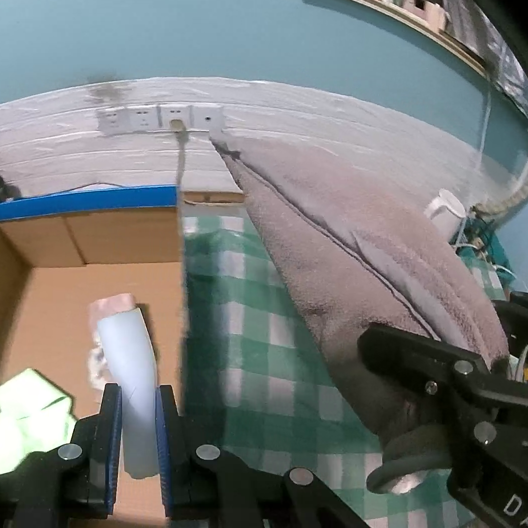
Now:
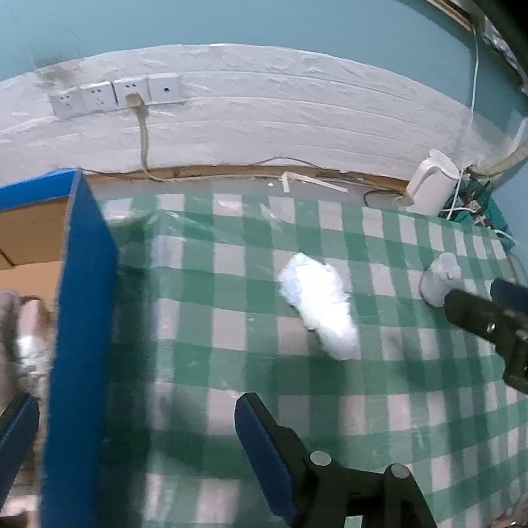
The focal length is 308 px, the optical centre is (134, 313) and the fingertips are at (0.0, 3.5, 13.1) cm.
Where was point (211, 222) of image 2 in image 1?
[264, 243]
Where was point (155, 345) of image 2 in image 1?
[226, 338]
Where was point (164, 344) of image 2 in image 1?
[234, 338]
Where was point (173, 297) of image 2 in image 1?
[239, 301]
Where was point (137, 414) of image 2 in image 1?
[210, 396]
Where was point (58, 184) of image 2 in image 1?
[156, 194]
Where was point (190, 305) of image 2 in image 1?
[251, 309]
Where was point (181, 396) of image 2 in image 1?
[247, 381]
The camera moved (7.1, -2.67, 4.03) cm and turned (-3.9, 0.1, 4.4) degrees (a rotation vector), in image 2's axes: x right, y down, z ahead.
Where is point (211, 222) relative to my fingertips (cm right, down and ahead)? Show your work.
In image 1: (264, 243)
Lens distortion: too large to triangulate
Depth by eye ≈ 29.2 cm
Right of the camera ≈ 7.7 cm
Down from the camera ≈ -9.2 cm
Offset = (right, down, depth) − fingertips = (7.7, -9.2, 29.2) − (0.0, 3.5, 13.1) = (7.7, -12.7, 16.1) cm
Between the fingers? no
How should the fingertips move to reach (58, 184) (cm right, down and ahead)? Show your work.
In image 1: (156, 194)
Lens distortion: too large to triangulate
Depth by eye ≈ 22.2 cm
Right of the camera ≈ -6.0 cm
Down from the camera ≈ -10.2 cm
Offset = (right, down, depth) − fingertips = (-6.0, -10.2, 22.2) − (0.0, 3.5, 13.1) = (-6.0, -13.7, 9.1) cm
Between the fingers? no
